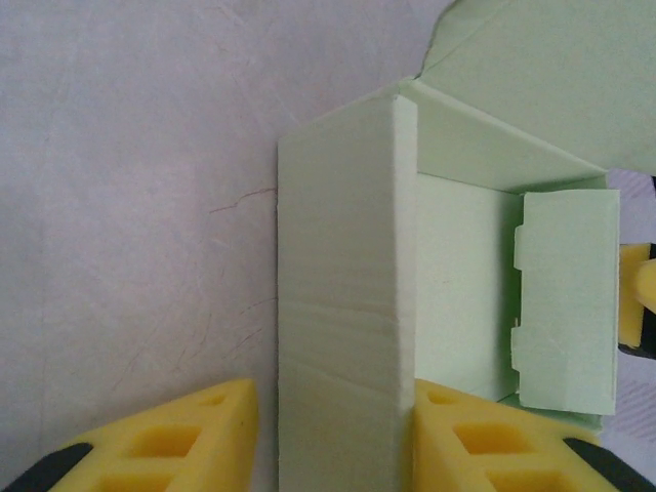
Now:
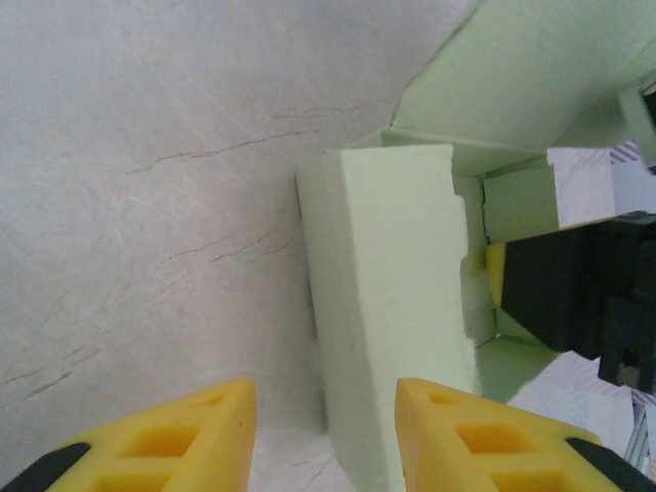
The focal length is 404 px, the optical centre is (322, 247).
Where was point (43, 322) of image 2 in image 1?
[116, 385]
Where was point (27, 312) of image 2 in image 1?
[100, 373]
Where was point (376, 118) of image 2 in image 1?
hidden
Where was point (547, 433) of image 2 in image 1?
on the gripper
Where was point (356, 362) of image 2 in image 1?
hidden
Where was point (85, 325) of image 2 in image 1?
[159, 387]
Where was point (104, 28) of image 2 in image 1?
[200, 45]
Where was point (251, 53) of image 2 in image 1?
[343, 76]
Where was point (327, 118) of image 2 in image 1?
hidden
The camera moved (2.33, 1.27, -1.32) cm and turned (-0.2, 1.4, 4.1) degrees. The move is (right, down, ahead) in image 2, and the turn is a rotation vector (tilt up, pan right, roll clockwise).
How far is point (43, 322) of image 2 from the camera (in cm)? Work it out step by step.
Same point in image 1: (116, 385)
Lens distortion: small
Corrected for the turn = (116, 385) rotated by (0.2, -1.4, -4.1) degrees = (114, 400)
Parallax in y = 400 − 322 = 78 px
Pixels from centre = 400 − 247 = 153 px
Depth = (focal length × move down − pixels from centre × move ahead) ÷ parallax = (404 × 1.27 − 153 × (-1.32)) ÷ 78 = (513.08 − (-201.96)) ÷ 78 = 715.04 ÷ 78 = 9.2 cm
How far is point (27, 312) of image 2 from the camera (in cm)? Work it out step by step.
Same point in image 1: (100, 373)
Lens distortion: small
Corrected for the turn = (100, 373) rotated by (0.2, -1.4, -4.1) degrees = (97, 389)
Parallax in y = 389 − 312 = 77 px
Pixels from centre = 389 − 247 = 142 px
Depth = (focal length × move down − pixels from centre × move ahead) ÷ parallax = (404 × 1.27 − 142 × (-1.32)) ÷ 77 = (513.08 − (-187.44)) ÷ 77 = 700.52 ÷ 77 = 9.1 cm
